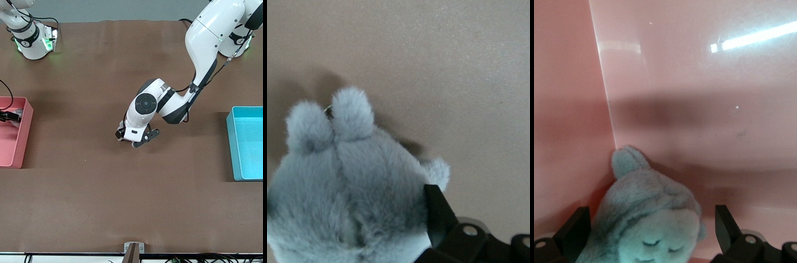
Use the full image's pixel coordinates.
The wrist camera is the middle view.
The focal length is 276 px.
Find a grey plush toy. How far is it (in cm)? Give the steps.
Position in the image: (347, 186)
Opposite edges: (280, 164), (425, 205)
Size in pixels = sqrt((425 - 280)**2 + (205 - 164)**2) = 151 px
Actual size ~ 7.6 cm
Depth = focal length * actual size / size in pixels = 276 * 7.6 / 151 = 13.9 cm
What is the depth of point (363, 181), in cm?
13.0
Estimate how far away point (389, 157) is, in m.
0.138
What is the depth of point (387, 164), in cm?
13.5
